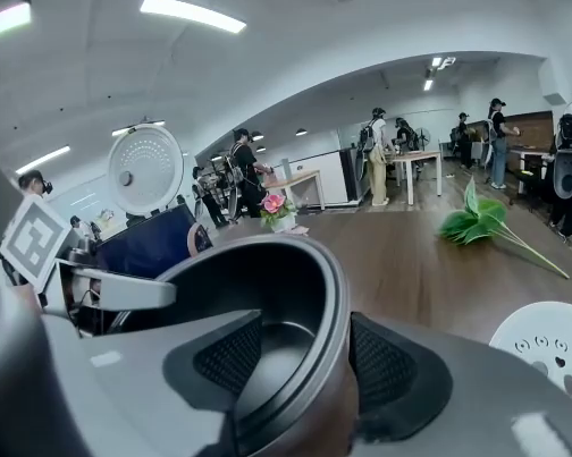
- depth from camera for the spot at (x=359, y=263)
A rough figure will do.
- 33 centimeters
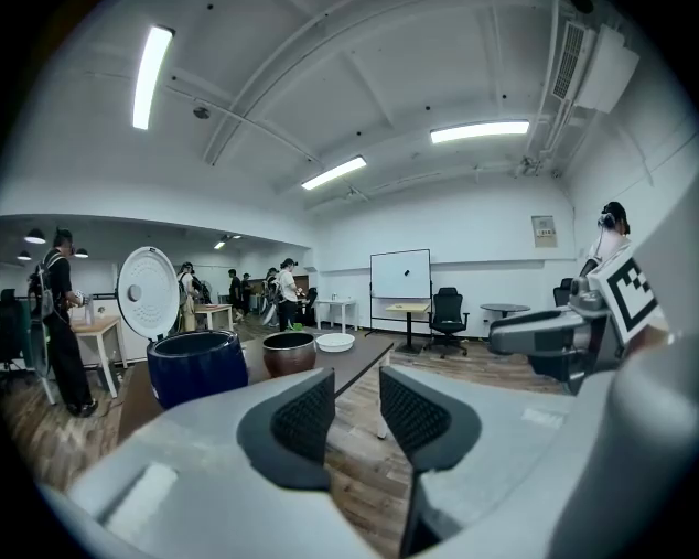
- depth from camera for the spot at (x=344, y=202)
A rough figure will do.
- 375 centimeters
